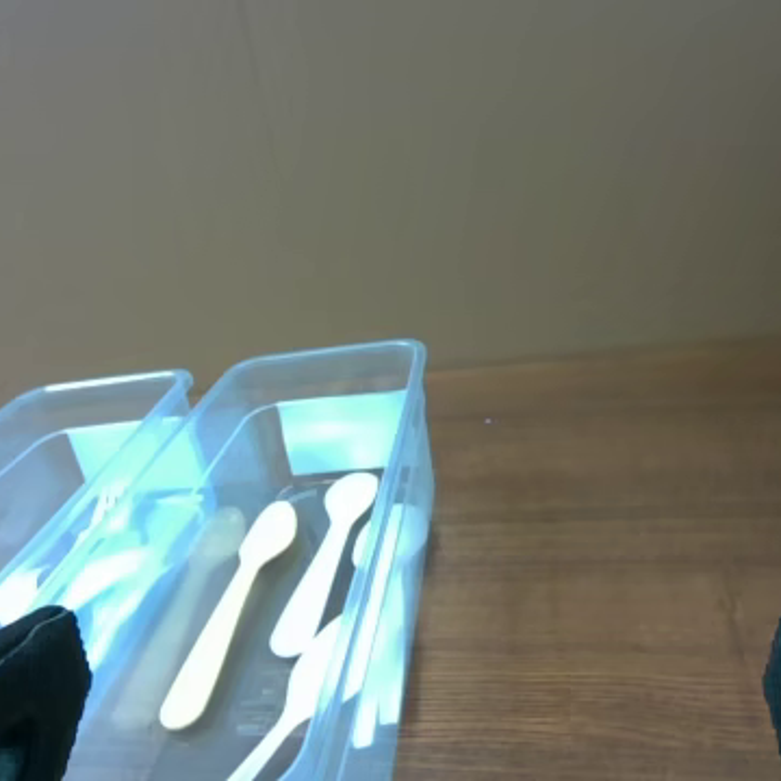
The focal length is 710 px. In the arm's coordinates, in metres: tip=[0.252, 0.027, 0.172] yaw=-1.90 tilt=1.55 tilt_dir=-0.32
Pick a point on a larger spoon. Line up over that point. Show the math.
Larger spoon: at (352, 491)
Where the gripper would land: below the picture
Offset right in the picture ≈ -0.082 m
Offset up in the picture ≈ 0.320 m
Picture right, in the arm's axes = (cos(yaw), sin(yaw)) = (cos(-1.90), sin(-1.90)) = (-0.323, -0.946)
Picture up, in the arm's axes = (-sin(yaw), cos(yaw)) = (0.946, -0.323)
Move = offset right × picture right + offset up × picture up = -0.082 × (-0.323, -0.946) + 0.320 × (0.946, -0.323) = (0.329, -0.026) m
New position = tip + move = (0.252, 0.027) + (0.329, -0.026) = (0.581, 0.001) m
Distance to move = √(0.329² + (-0.026)²) = 0.330 m
Lined up to begin with (within 0.02 m)? 0.330 ≥ 0.02, so no
